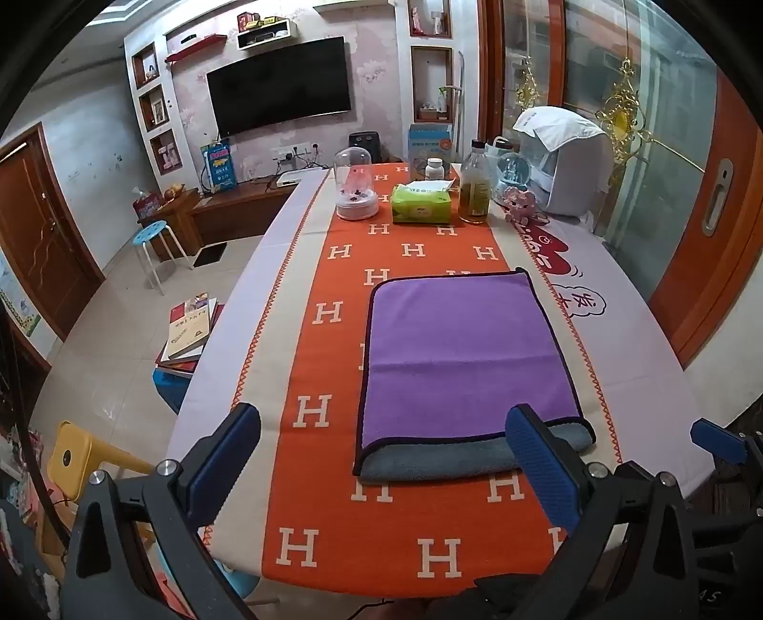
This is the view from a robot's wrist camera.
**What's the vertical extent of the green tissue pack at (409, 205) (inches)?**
2.8 inches.

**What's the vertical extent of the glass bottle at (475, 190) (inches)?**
7.5 inches.

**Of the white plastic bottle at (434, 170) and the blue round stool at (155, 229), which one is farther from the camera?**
The blue round stool.

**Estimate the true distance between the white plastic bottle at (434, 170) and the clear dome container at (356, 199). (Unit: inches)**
9.5 inches.

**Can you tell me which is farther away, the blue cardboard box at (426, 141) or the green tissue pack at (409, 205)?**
The blue cardboard box.

